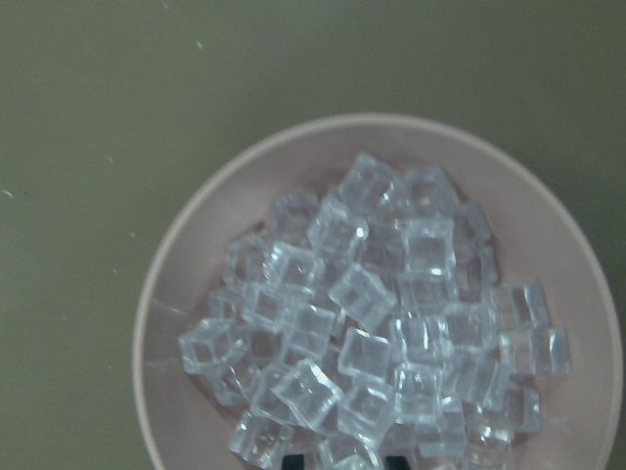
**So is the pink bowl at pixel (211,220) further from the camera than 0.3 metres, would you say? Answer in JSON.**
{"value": false}

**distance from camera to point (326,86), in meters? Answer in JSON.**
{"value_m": 0.290}

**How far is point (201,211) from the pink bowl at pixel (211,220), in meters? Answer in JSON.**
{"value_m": 0.013}

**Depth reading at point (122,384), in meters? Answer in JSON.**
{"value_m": 0.280}

